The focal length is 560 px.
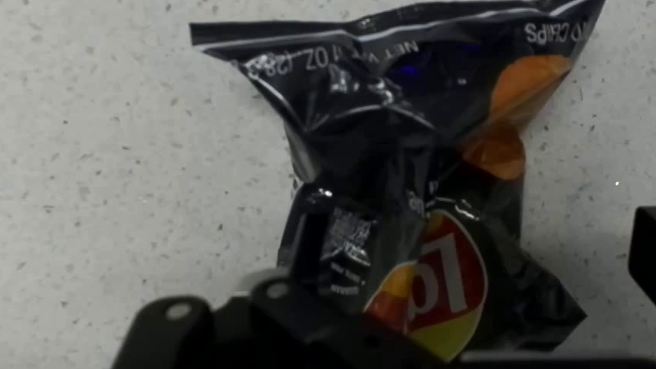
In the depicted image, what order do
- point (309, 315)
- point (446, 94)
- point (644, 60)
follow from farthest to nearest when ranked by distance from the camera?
point (644, 60) > point (446, 94) > point (309, 315)

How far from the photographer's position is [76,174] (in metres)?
0.222

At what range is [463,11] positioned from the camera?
162 mm

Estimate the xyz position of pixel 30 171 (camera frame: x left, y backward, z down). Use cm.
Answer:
(11.2, -22.2, -0.5)

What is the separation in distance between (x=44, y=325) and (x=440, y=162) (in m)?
0.175

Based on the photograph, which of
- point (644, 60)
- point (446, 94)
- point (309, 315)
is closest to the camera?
point (309, 315)

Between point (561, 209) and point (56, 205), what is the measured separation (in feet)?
0.649

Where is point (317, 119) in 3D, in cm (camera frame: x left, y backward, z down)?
(0.3, -15.3, -1.8)

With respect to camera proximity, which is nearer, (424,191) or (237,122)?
(424,191)

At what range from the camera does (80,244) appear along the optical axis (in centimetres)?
22.7

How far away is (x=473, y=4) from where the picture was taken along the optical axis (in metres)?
0.165

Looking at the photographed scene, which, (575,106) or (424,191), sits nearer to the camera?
(424,191)

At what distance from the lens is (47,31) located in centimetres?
21.2

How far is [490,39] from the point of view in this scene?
154 millimetres

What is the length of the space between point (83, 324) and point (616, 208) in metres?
0.219

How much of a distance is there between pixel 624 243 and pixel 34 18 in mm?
243

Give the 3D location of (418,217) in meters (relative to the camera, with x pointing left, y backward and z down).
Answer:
(-0.025, -0.153, 0.009)

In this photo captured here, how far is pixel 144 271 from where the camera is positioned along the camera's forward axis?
0.228 metres

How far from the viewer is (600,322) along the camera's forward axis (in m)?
0.228

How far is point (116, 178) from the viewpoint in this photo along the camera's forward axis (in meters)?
0.222

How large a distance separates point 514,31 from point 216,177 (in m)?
0.123

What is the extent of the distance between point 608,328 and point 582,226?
0.047m

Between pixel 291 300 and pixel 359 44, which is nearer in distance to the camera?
pixel 291 300
